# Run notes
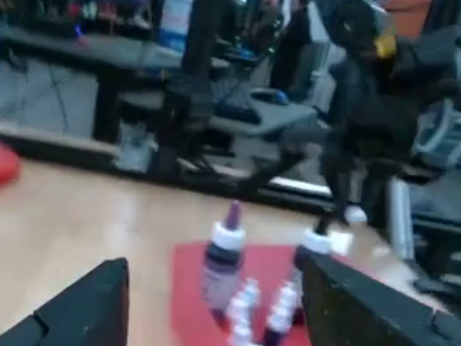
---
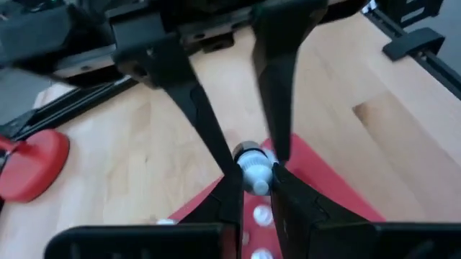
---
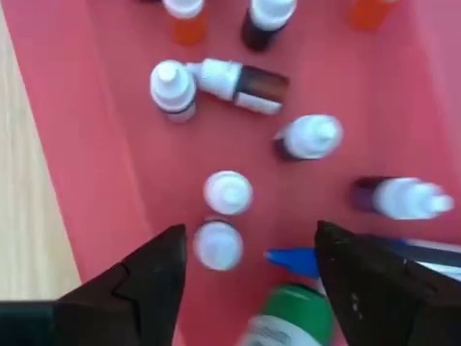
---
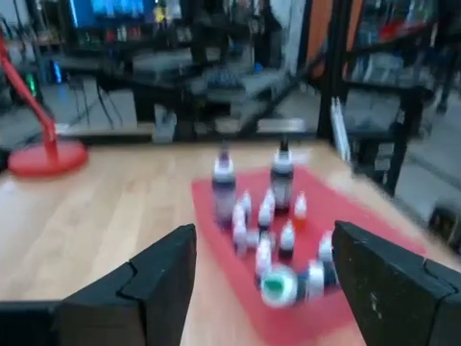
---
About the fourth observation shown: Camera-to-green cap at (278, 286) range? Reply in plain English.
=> In camera coordinates, the green cap at (278, 286) has a depth of 0.266 m.
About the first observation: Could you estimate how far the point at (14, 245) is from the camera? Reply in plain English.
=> The depth of the point at (14, 245) is 0.489 m.
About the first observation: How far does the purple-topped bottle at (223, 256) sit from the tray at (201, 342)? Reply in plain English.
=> A straight line from the tray at (201, 342) to the purple-topped bottle at (223, 256) would be 0.080 m long.
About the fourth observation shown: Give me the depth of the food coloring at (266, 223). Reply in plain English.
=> Relative to the camera, the food coloring at (266, 223) sits at a depth of 0.438 m.
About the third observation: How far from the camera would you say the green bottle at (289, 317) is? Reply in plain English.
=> Judging by eye, the green bottle at (289, 317) is 0.125 m from the camera.
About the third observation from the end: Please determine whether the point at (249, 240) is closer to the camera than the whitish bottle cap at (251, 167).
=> No.
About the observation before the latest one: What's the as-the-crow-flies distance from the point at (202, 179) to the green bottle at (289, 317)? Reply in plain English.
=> The segment joining the point at (202, 179) and the green bottle at (289, 317) has a length of 0.074 m.
